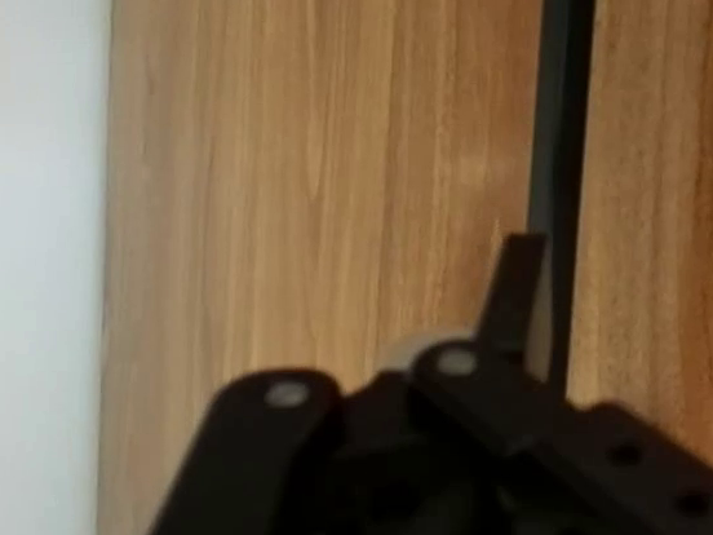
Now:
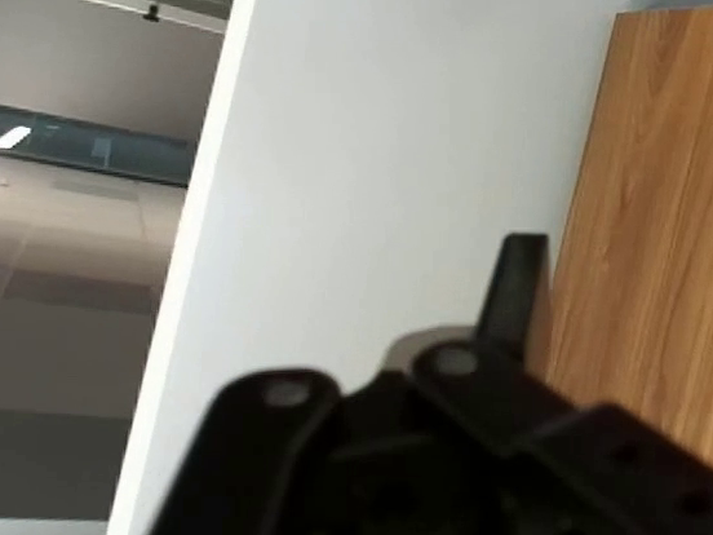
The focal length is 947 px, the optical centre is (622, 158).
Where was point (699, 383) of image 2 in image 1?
[237, 312]
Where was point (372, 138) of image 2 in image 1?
out of view
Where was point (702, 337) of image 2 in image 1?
[235, 251]
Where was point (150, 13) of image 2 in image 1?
out of view
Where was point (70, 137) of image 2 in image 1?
out of view
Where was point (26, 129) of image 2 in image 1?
out of view
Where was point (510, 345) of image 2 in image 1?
on the gripper
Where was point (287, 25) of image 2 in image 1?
out of view
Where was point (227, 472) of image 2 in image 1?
on the gripper
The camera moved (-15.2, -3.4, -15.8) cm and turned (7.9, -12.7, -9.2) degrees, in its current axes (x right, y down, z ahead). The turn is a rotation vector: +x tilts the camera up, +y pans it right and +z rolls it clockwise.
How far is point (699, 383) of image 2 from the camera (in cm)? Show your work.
In image 1: (237, 312)
Lens distortion: small
Without the rotation = (237, 312) rotated by (-7.9, 12.7, 9.2) degrees = (429, 390)
Parallax in x = 429 - 699 = -270 px
Pixels from centre = 429 - 622 = -193 px
Depth = (focal length * move right - pixels from centre * move ahead) / parallax = (947 * (-15.2) - (-193) * (-15.8)) / (-270) = (-14394.4 - 3049.4) / (-270) = -17443.8 / (-270) = 64.6 cm
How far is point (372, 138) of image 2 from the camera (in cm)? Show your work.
In image 1: out of view, so can't triangulate
Estimated depth ≈ 81.8 cm
